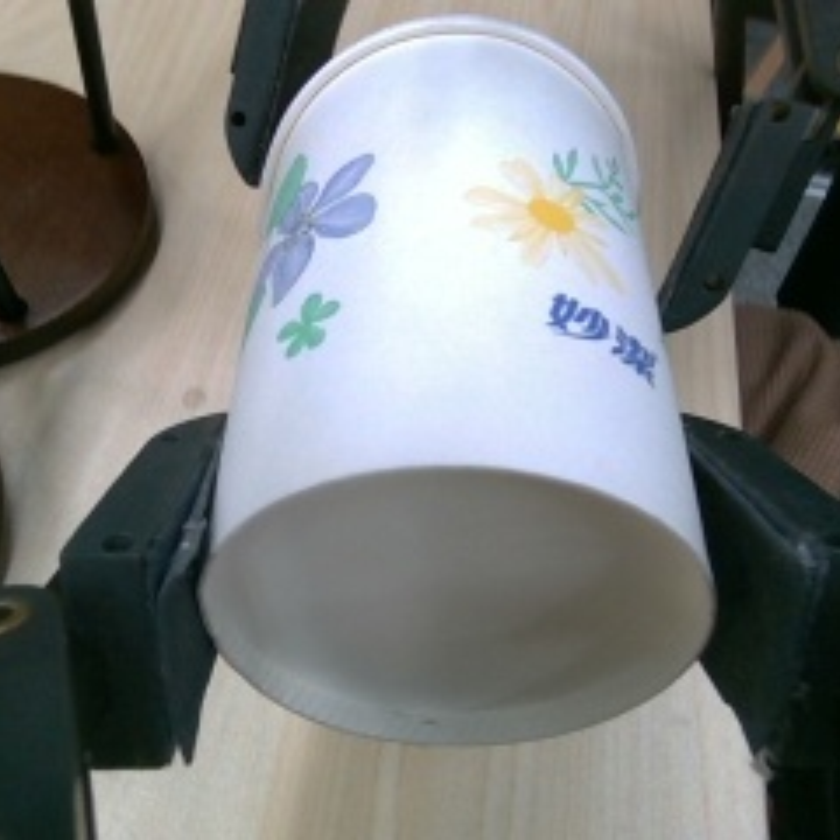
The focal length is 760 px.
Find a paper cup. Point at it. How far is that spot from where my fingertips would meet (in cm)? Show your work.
Where the fingertips would meet: at (436, 471), depth ≈ 11.4 cm
Paper cup: at (456, 586), depth ≈ 6.8 cm
Forward = object depth − fingertip depth = 6.8 − 11.4 = -4.6 cm
Right of the fingertips ≈ -0.2 cm
Down from the fingertips ≈ 0.7 cm
Straight-line distance = √(forward² + right² + down²) = √((-4.6)² + (-0.2)² + 0.7²) = 4.7 cm
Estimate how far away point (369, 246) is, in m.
0.08
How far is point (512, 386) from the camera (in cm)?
6.2
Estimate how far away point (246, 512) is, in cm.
6.5
